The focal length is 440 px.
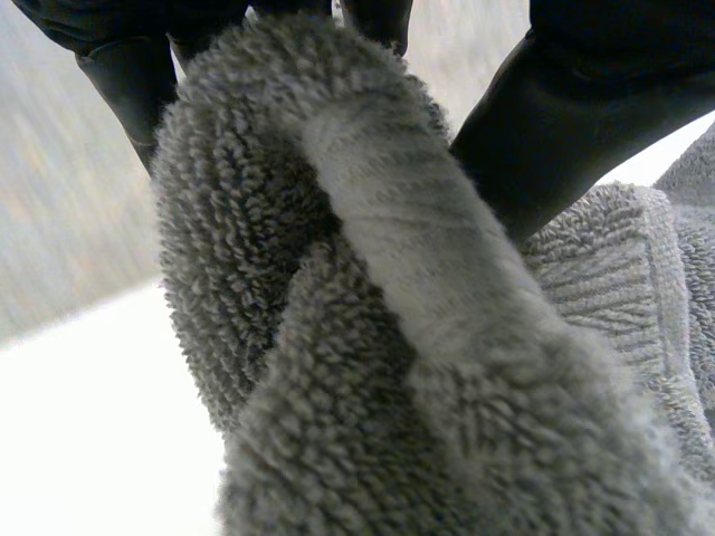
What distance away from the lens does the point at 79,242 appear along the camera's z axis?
530 mm

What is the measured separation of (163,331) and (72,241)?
0.168 meters

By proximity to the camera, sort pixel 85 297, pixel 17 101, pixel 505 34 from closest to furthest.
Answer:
1. pixel 17 101
2. pixel 85 297
3. pixel 505 34

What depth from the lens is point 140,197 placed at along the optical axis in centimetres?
54.9

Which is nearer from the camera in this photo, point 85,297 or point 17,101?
point 17,101

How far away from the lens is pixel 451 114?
2.501ft

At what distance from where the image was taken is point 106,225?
0.539 meters

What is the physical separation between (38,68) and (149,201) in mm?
174

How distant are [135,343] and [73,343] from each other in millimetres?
98

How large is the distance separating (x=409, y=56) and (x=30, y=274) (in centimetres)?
60.6

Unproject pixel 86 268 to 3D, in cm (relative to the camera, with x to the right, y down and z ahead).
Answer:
(-33.8, -0.4, 54.1)

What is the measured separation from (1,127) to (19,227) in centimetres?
10.8

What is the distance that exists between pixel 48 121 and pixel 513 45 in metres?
0.737

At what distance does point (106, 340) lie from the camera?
0.501m

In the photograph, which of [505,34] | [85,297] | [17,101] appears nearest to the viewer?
[17,101]

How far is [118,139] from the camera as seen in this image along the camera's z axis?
0.521 meters

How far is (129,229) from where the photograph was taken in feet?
1.815

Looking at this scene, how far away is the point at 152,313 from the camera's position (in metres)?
0.535

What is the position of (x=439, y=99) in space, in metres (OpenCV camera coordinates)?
(0.137, -0.292, 0.742)

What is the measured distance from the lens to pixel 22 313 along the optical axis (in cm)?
51.9

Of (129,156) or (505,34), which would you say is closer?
(129,156)

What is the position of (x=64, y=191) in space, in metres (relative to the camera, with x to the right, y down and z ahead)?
(-0.343, -0.094, 0.507)
